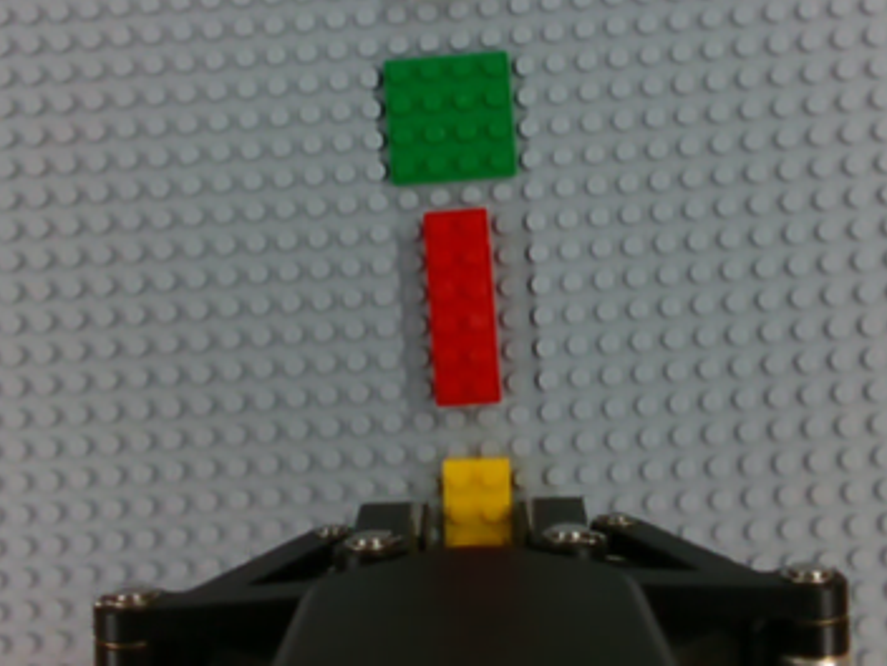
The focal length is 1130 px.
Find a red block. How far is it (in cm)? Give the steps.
Pixel: (459, 286)
Edge pixels: (454, 210), (469, 401)
Size in the image = √((469 - 454)² + (401 - 210)²) = 192 px
Physical size ≈ 4.7 cm
Depth = focal length × physical size / size in the image = 1130 × 4.7 / 192 = 27.7 cm
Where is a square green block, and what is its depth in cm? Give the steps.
Pixel: (449, 94)
Edge pixels: (385, 123), (511, 114)
Size in the image = √((511 - 385)² + (123 - 114)²) = 126 px
Physical size ≈ 3.2 cm
Depth = focal length × physical size / size in the image = 1130 × 3.2 / 126 = 28.7 cm
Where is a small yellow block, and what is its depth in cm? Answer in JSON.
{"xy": [477, 478], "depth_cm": 27.6}
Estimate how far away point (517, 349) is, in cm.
28.3
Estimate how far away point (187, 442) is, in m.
0.287
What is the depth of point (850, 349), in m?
0.279
